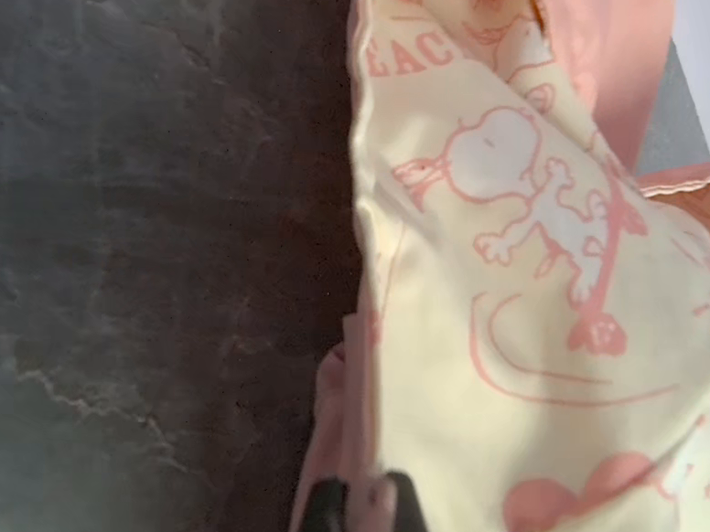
Operator: What's the camera depth reading for the surface at column 306, row 127 (cm)? Return JSON.
Robot: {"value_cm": 16.5}
Operator: Could you check which is nearer to the camera, the surface at column 585, row 380 or the surface at column 8, row 250? Return JSON.
Robot: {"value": "surface at column 8, row 250"}
Operator: the depth at the surface at column 252, row 439 (cm)? Return JSON.
Robot: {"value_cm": 16.3}
Operator: I'd like to know the distance between the surface at column 69, row 36 and the surface at column 241, row 149. [cm] Return JSON.
Robot: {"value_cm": 4.7}
Operator: Measure how far the surface at column 585, row 380 and the surface at column 306, row 127 are from each other. [cm] Return JSON.
Robot: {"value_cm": 9.0}
